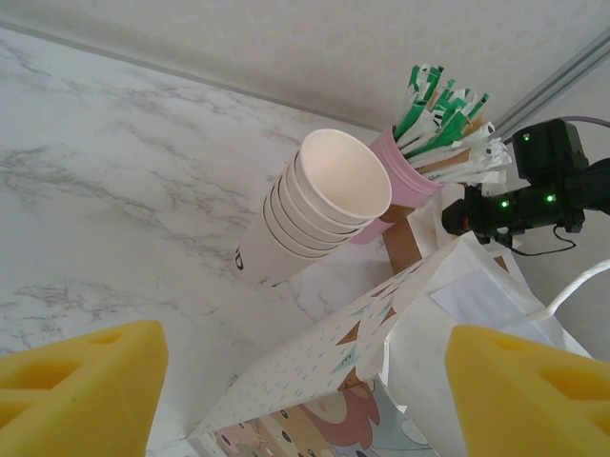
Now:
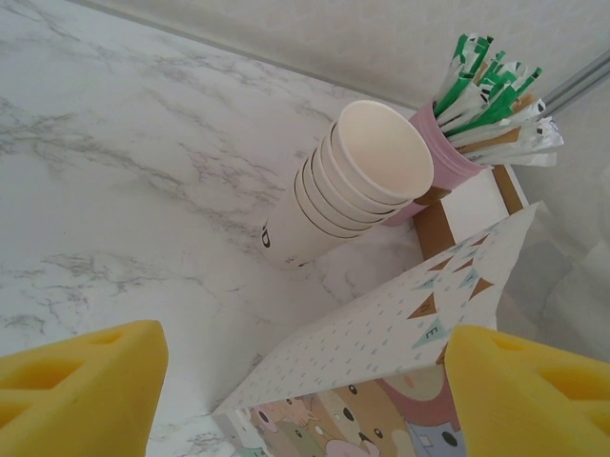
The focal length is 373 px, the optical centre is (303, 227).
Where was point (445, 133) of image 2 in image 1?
[405, 155]
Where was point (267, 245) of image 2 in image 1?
[240, 267]
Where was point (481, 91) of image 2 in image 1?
[434, 117]
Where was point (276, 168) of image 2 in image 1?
[248, 192]
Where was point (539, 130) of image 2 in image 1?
[489, 151]
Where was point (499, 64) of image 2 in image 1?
[450, 91]
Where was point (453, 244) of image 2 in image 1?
[420, 258]
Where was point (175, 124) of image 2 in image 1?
[148, 153]
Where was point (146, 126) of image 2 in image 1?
[119, 156]
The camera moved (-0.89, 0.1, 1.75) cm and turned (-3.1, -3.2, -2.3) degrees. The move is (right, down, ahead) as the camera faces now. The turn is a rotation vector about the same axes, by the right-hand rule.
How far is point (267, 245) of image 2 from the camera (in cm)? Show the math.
Match in image 1: (240, 267)
Lens distortion: small
With the camera's turn undone = (240, 267) rotated by (3.1, 3.2, 2.3) degrees = (260, 244)
Disparity in x = 260 - 267 = -7 px, too small to triangulate
Depth by eye ≈ 39.3 cm
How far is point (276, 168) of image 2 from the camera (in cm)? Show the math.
Match in image 1: (248, 192)
Lens distortion: small
With the camera's turn undone = (248, 192) rotated by (3.1, 3.2, 2.3) degrees = (271, 170)
Disparity in x = 271 - 276 = -5 px, too small to triangulate
Depth by eye ≈ 47.7 cm
